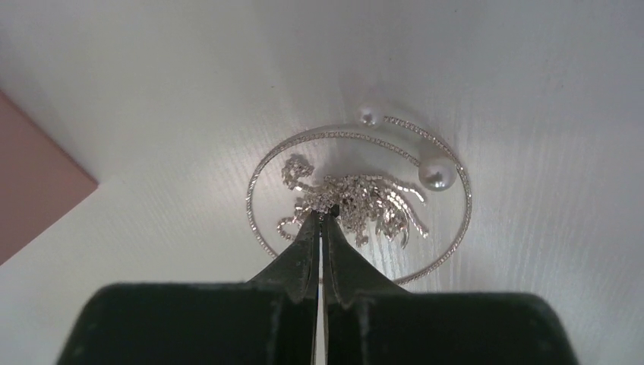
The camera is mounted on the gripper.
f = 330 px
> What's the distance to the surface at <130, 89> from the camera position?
144 millimeters
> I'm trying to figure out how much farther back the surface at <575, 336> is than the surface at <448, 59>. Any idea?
75 millimeters
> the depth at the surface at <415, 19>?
113 millimeters
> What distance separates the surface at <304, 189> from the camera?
161 millimeters
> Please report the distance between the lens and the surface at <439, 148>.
138 millimeters
